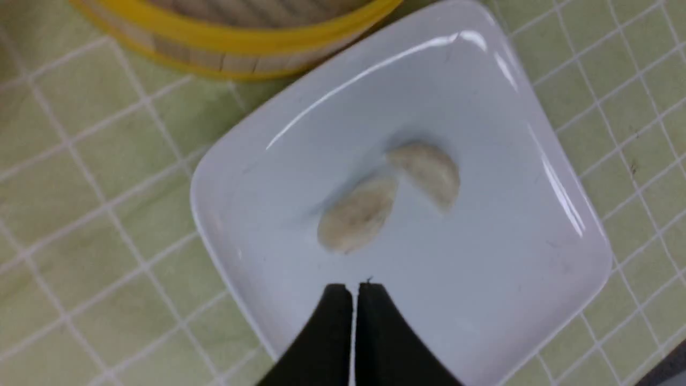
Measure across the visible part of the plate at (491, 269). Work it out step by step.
Physical span ≈ 24.7 cm
Edge pixels: (241, 309), (560, 144)
Span in pixels = √((560 - 241)² + (309 - 144)²) = 359 px
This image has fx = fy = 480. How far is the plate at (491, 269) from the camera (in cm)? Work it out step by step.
Distance from the camera = focal length × physical span / span in pixels = 480 × 24.7 / 359 = 33.0 cm
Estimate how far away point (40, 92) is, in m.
0.274
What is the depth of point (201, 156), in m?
0.298
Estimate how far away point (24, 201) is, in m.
0.270
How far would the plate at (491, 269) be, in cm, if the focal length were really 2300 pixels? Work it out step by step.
Distance from the camera = focal length × physical span / span in pixels = 2300 × 24.7 / 359 = 158.2 cm
